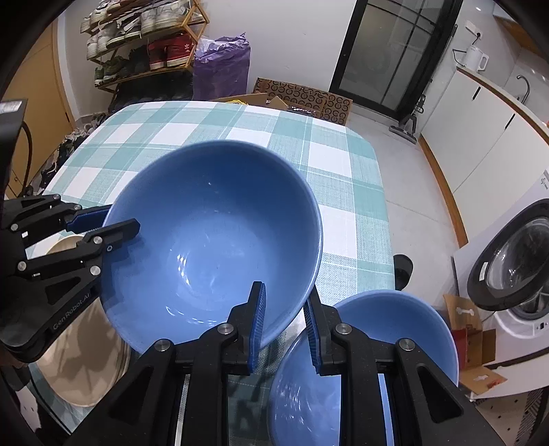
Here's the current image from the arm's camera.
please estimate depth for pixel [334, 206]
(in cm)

29 cm

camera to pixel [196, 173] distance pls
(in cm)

18 cm

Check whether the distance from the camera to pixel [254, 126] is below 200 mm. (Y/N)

N

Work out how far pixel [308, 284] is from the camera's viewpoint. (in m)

0.11 m

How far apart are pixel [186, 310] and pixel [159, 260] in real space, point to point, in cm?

5 cm

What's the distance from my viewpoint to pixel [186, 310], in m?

0.16 m

